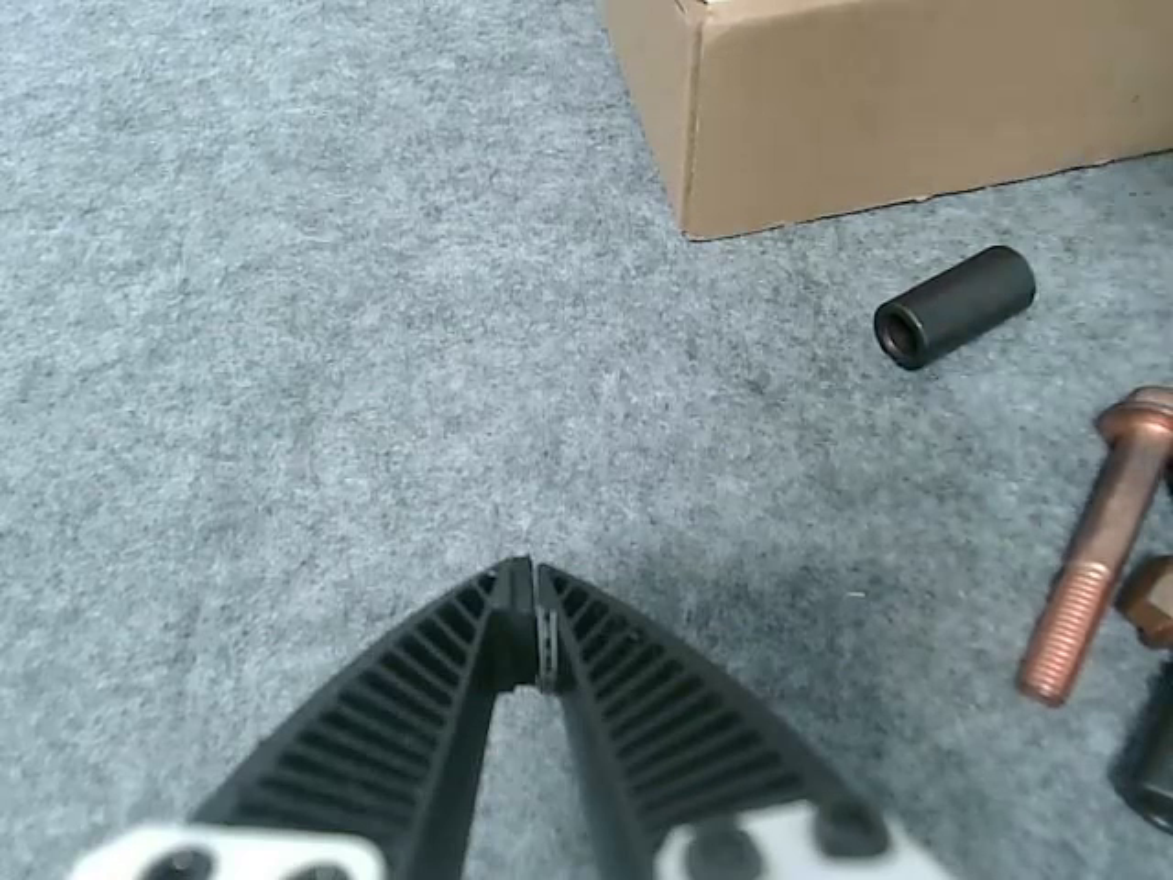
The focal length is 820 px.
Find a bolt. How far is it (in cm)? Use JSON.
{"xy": [1098, 552], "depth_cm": 17.1}
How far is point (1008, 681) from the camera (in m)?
0.171
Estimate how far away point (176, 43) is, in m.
0.281
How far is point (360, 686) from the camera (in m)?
0.098
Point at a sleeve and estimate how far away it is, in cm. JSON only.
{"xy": [953, 305], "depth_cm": 19.5}
